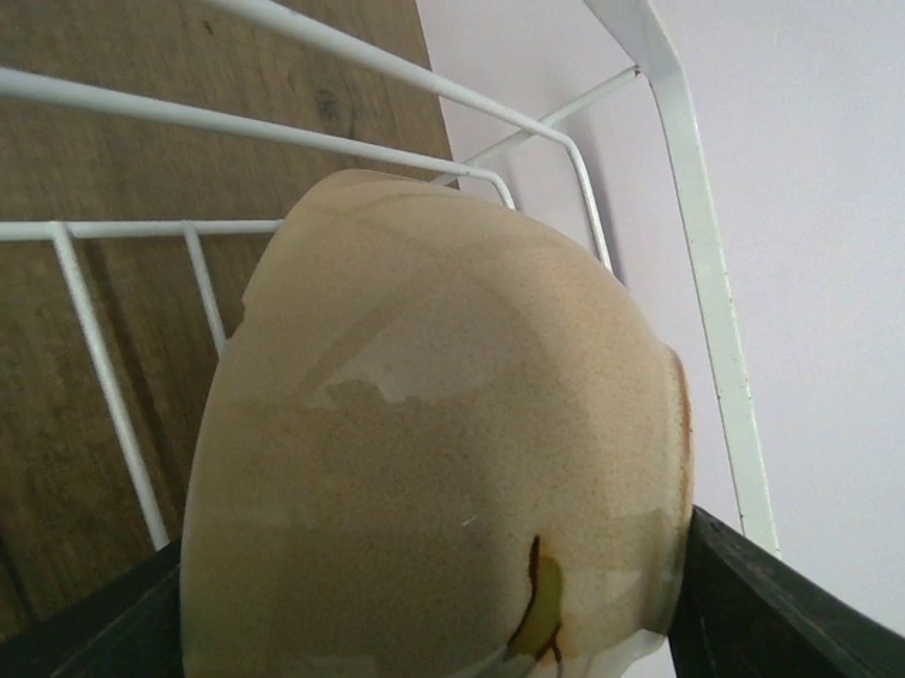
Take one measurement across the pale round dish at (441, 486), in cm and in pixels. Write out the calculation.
Real span: about 6.9 cm
Edges: (202, 424), (689, 424)
Span in pixels = 689 - 202 = 487 px
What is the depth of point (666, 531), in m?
0.077
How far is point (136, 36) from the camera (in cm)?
14.2
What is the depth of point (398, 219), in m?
0.080
